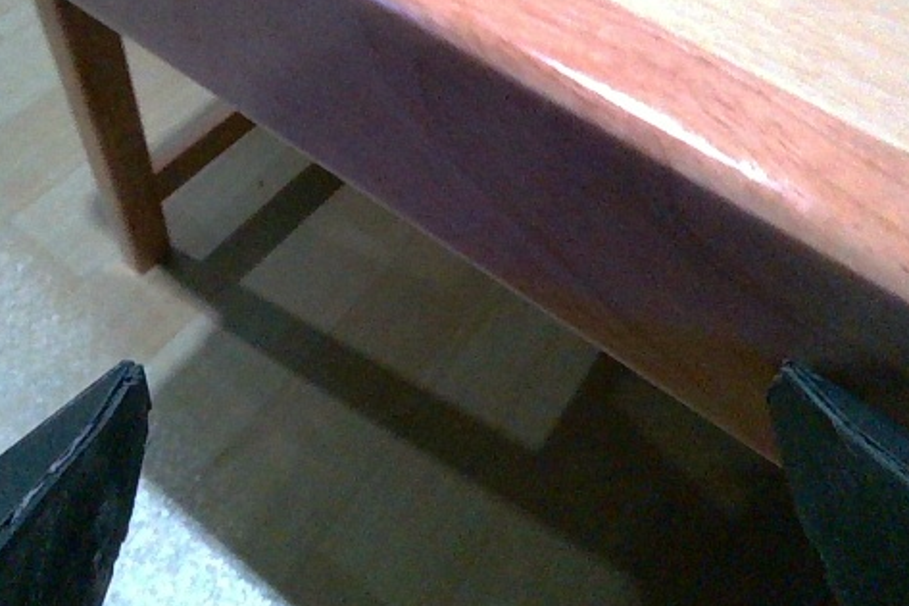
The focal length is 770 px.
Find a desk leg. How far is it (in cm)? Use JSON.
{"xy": [89, 50], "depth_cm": 62.2}
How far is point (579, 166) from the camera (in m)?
0.100
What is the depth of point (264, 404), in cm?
78.3
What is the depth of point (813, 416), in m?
0.091
